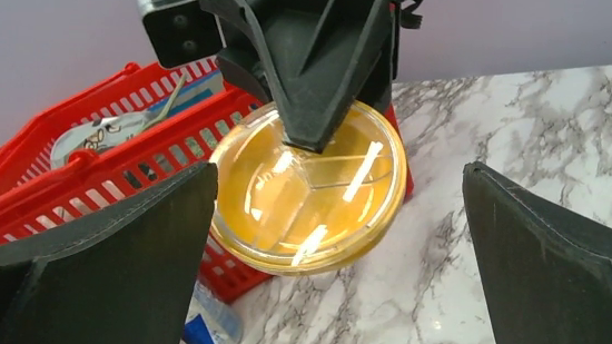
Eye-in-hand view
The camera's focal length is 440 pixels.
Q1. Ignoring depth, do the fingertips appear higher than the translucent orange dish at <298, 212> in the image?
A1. yep

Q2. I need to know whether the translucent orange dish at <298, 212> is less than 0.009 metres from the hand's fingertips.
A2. nope

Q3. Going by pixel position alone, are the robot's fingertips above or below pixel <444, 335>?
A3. above

